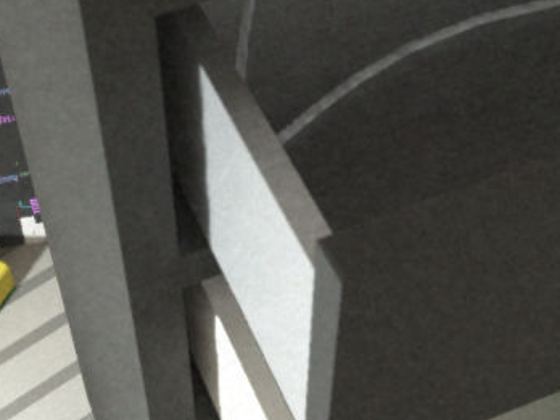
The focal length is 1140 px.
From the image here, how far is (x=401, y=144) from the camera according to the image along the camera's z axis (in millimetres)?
381

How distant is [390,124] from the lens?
386 millimetres

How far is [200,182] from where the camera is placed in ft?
1.12

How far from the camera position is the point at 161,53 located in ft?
1.09

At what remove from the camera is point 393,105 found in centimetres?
39.1

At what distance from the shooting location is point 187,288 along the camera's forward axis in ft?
1.41
